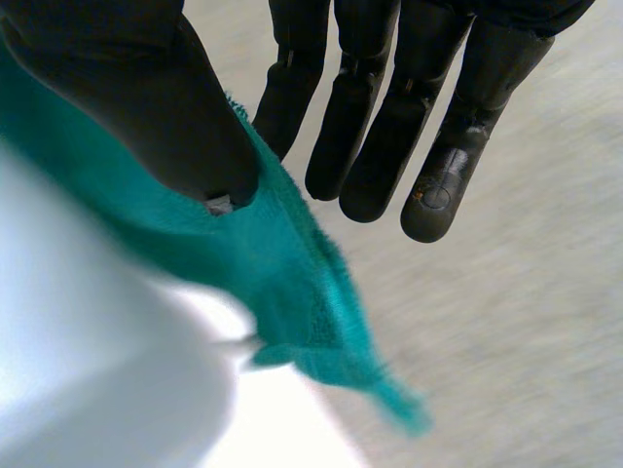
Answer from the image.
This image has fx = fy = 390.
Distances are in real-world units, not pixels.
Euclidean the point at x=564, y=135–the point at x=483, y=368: 0.338 m.
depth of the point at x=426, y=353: 0.560 m.
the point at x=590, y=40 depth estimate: 0.505 m.
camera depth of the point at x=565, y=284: 0.510 m.
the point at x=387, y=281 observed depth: 0.577 m.
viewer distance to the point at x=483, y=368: 0.538 m.
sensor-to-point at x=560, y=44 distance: 0.514 m.
